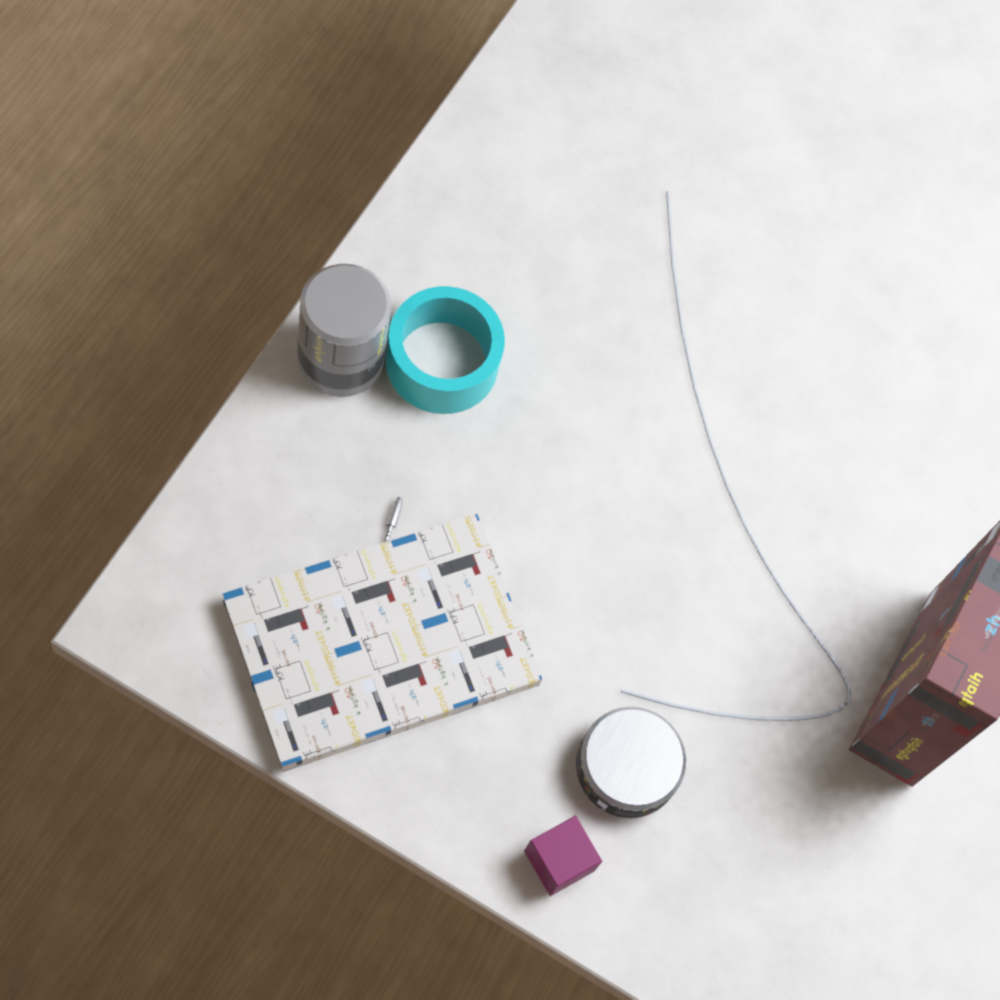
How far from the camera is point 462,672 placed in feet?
5.393

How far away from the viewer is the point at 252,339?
2.553 m

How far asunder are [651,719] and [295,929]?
31.77 inches

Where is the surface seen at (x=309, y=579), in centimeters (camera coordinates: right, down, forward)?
(-15.5, 6.5, 165.8)

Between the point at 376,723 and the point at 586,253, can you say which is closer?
the point at 376,723

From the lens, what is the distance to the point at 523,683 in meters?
1.646

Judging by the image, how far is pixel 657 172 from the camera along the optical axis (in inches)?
73.28

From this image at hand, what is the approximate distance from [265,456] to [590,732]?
1.181 ft

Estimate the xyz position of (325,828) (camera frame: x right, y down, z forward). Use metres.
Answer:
(-0.200, 0.376, 2.336)

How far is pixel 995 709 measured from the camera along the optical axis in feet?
4.875

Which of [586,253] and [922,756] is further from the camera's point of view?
[586,253]

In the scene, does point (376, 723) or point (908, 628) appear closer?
point (376, 723)

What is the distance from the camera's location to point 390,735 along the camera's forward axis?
5.368 feet

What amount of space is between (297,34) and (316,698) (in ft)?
4.452

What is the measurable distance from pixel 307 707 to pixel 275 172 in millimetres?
1191

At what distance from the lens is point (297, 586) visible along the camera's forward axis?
65.13 inches

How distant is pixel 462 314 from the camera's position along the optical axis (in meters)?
1.757
